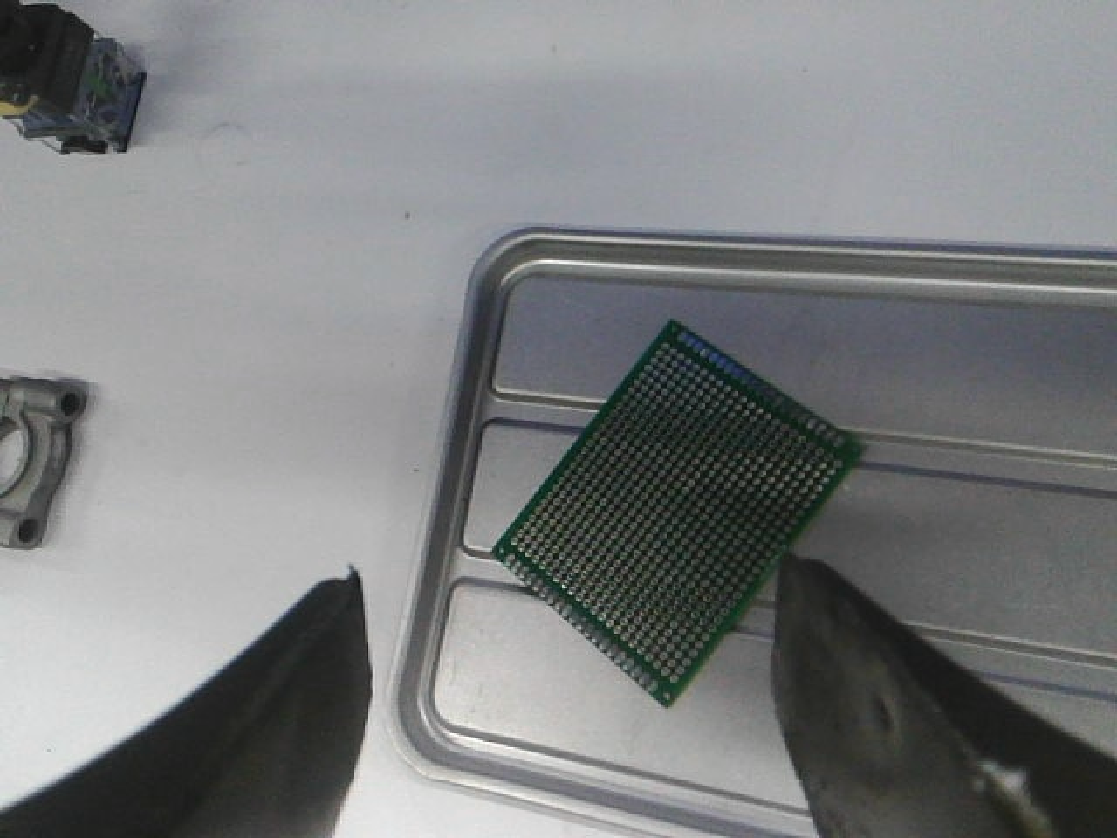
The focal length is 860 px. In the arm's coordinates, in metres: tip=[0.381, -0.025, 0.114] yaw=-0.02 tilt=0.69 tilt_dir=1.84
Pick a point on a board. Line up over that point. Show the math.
Board: pixel (679, 508)
Going straight down, the gripper lands at: (670, 649)
Gap right in the picture ≈ 0.004 m
Gap up in the picture ≈ 0.035 m
Picture right, in the arm's axes = (cos(yaw), sin(yaw)) = (cos(-0.02), sin(-0.02)) = (1.000, -0.020)
Picture up, in the arm's axes = (-sin(yaw), cos(yaw)) = (0.020, 1.000)
Move = gap right × picture right + gap up × picture up = 0.004 × (1.000, -0.020) + 0.035 × (0.020, 1.000) = (0.005, 0.035) m
New position = tip + move = (0.381, -0.025) + (0.005, 0.035) = (0.386, 0.010) m
Distance to move = √(0.005² + 0.035²) = 0.035 m
Lined up before moving (within 0.02 m)? 0.035 ≥ 0.02, so no
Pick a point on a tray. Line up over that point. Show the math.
Tray: pixel (522, 278)
Going straight down, the gripper lands at: (670, 649)
Gap right in the picture ≈ -0.037 m
Gap up in the picture ≈ 0.105 m
Picture right, in the arm's axes = (cos(yaw), sin(yaw)) = (cos(-0.02), sin(-0.02)) = (1.000, -0.020)
Picture up, in the arm's axes = (-sin(yaw), cos(yaw)) = (0.020, 1.000)
Move = gap right × picture right + gap up × picture up = -0.037 × (1.000, -0.020) + 0.105 × (0.020, 1.000) = (-0.035, 0.106) m
New position = tip + move = (0.381, -0.025) + (-0.035, 0.106) = (0.346, 0.081) m
Distance to move = √((-0.035)² + 0.106²) = 0.112 m
Lined up before moving (within 0.02 m)? 0.112 ≥ 0.02, so no
